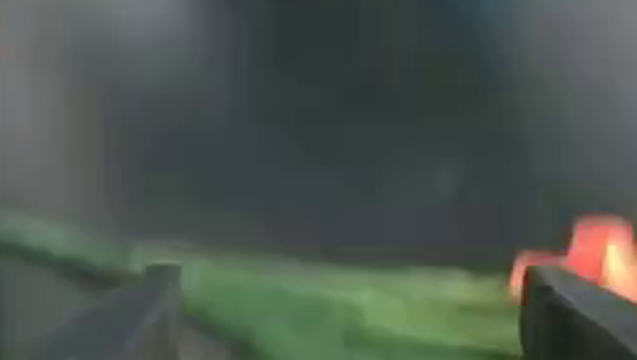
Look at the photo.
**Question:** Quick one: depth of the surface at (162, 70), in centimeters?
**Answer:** 34.6 centimeters

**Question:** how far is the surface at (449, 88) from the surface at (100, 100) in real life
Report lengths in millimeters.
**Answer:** 146 millimeters

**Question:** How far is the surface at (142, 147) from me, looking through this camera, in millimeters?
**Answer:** 319 millimeters

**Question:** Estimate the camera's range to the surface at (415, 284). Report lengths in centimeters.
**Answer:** 26.9 centimeters

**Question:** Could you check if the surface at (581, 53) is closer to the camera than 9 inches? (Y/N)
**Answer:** N

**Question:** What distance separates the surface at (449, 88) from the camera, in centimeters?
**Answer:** 32.1 centimeters

